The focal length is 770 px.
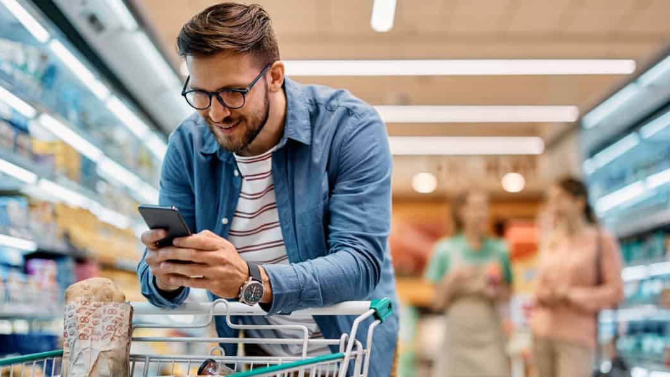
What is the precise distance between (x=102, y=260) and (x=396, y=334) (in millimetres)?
3428

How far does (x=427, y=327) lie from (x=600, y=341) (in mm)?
4056

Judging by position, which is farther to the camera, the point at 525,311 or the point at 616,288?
the point at 525,311

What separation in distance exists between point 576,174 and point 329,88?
8008mm

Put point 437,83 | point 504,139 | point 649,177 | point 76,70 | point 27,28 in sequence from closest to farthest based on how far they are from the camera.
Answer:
point 27,28 < point 76,70 < point 649,177 < point 437,83 < point 504,139

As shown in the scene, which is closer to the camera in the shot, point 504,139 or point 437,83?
point 437,83

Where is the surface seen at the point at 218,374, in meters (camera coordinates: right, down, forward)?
(-0.22, 0.35, 1.44)

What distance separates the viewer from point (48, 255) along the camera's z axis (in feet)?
14.6

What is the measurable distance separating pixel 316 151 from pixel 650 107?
5.37 metres

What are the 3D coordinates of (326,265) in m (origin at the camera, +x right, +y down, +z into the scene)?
(-0.02, 0.15, 1.51)

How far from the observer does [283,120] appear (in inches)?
72.1

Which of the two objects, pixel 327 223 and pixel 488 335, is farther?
pixel 488 335

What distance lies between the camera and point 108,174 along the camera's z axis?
17.7ft

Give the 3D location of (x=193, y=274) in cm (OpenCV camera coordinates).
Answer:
(-25, 16, 139)

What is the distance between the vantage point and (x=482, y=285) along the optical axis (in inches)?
176

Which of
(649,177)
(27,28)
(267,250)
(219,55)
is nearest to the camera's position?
(219,55)

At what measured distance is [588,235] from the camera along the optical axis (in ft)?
15.2

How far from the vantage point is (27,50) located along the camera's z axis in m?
3.76

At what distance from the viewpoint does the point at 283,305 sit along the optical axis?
1.45m

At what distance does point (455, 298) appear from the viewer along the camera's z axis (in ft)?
14.9

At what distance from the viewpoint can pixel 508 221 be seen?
1443 centimetres

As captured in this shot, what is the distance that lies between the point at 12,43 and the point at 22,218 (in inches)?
32.4

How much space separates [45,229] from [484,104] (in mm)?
7385
